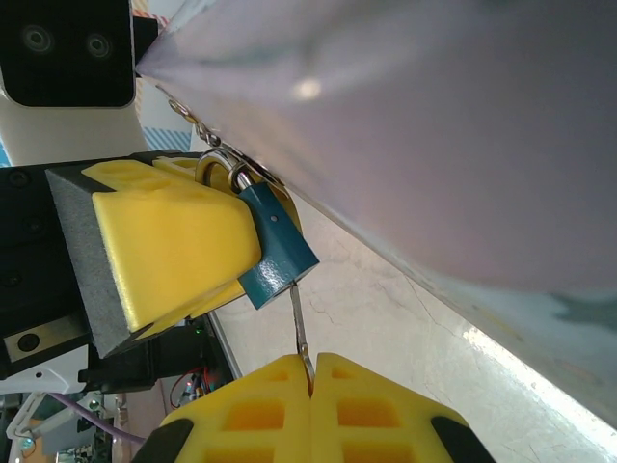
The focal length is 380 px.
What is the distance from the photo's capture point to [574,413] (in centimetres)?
12.6

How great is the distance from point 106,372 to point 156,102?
0.44 meters

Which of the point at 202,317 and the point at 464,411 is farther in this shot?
the point at 202,317

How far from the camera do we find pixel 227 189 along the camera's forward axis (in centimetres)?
10.1

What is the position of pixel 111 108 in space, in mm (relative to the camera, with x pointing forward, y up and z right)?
(142, 47, -73)

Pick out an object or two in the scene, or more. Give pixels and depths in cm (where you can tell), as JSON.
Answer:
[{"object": "thin dark key", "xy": [301, 328]}, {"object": "small teal-blue padlock", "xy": [275, 251], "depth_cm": 8.7}]

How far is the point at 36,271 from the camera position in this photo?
123 millimetres

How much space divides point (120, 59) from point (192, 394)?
46.6cm

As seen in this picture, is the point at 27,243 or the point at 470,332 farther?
the point at 470,332

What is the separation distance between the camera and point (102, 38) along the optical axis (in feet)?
0.43

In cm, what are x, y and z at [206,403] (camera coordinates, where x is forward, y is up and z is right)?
(6.8, -3.1, -1.8)

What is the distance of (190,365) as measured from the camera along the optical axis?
1.545ft

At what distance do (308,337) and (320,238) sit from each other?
2.93 inches

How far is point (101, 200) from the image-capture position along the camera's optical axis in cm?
8.7

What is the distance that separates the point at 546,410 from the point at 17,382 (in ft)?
1.45

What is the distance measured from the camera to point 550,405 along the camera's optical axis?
0.13 metres

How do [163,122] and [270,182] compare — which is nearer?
[270,182]

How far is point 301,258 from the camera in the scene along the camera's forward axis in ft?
0.28
